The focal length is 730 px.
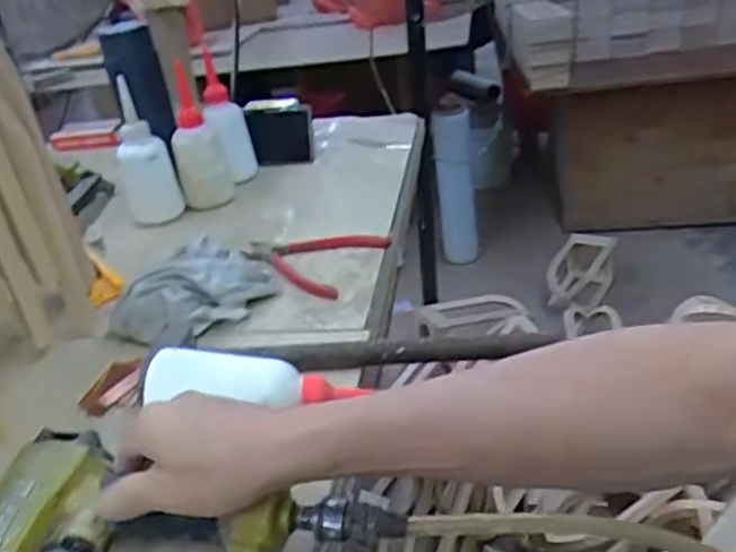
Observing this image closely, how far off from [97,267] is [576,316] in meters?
1.198

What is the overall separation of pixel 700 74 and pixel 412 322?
1008 mm

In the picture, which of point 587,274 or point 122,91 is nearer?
point 122,91

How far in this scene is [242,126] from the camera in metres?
0.967

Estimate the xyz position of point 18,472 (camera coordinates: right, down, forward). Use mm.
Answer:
(-207, 116, 430)

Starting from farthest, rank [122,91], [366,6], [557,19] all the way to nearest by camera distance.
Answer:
[366,6] > [557,19] > [122,91]

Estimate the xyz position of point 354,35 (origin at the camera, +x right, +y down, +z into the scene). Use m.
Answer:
(-0.038, -0.669, 2.025)

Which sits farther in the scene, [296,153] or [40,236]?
[296,153]

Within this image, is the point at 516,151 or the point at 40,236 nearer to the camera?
the point at 40,236

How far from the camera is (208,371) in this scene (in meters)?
0.495

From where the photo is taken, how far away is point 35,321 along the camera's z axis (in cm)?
62.5

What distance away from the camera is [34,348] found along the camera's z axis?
2.160 ft

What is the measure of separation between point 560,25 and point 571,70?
0.133 metres

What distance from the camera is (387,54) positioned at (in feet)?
5.508

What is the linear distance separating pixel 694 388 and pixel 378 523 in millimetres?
178

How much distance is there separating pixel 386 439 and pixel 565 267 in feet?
5.578

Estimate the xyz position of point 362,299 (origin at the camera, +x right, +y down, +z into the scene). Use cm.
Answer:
(-0.5, 2.1, 65.8)

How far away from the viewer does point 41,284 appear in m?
0.620

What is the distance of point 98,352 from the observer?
66.7 cm

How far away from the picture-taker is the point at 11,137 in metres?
0.572

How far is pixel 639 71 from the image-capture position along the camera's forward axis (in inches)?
74.53

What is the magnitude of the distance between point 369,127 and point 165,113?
30.3 cm

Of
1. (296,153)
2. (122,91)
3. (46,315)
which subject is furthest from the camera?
(296,153)
